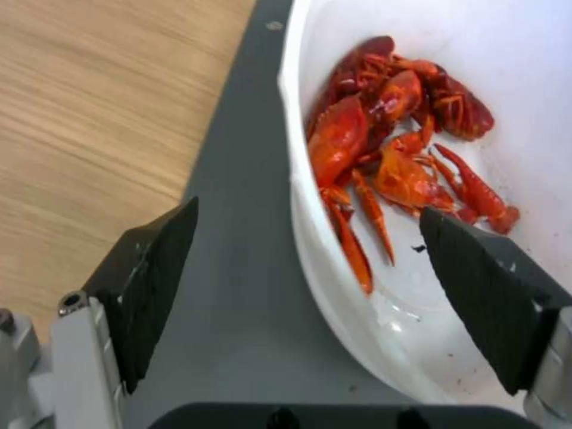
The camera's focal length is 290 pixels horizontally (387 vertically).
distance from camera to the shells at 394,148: 205 mm
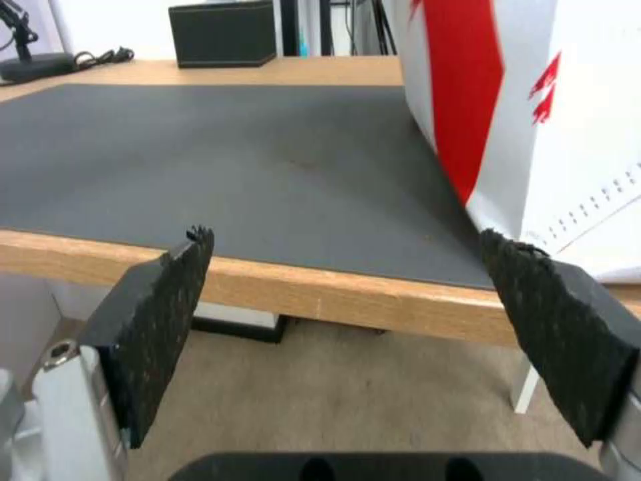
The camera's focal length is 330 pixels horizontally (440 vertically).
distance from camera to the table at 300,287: 214 mm
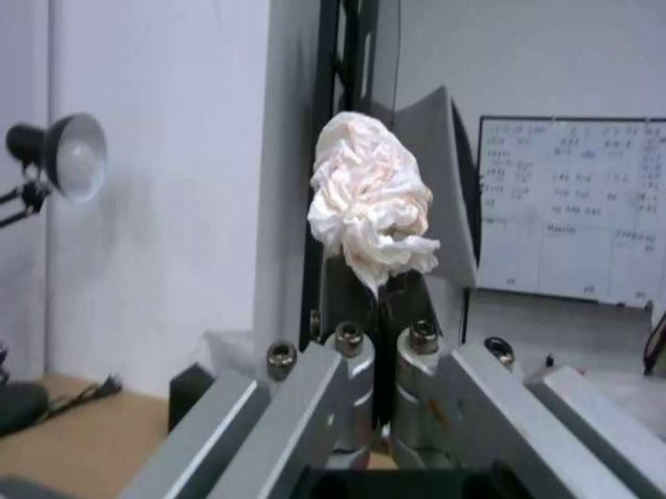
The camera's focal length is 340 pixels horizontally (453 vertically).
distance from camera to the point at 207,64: 705 mm
